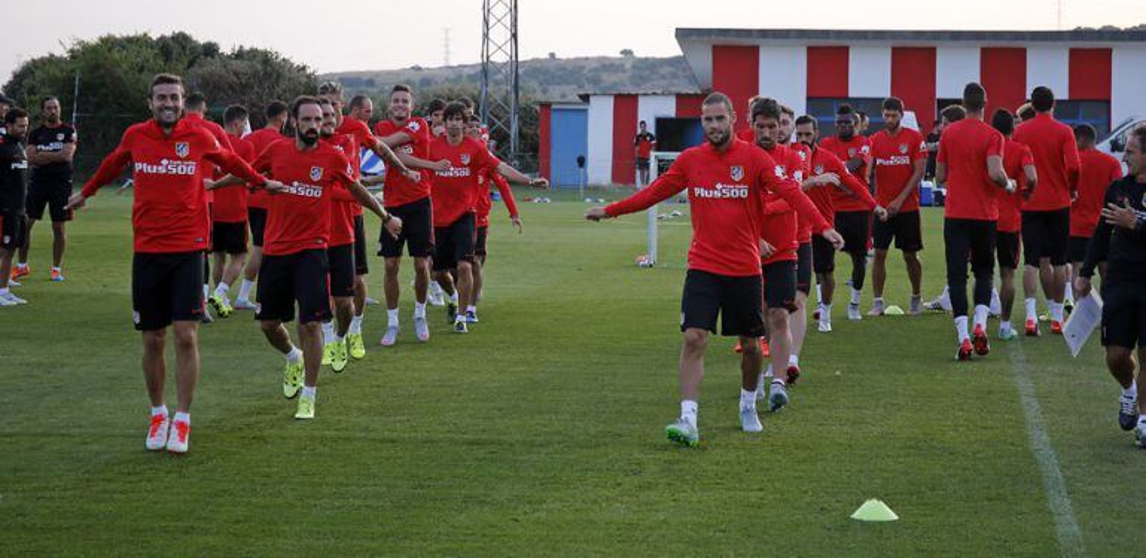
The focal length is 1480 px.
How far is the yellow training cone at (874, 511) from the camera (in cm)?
714.8
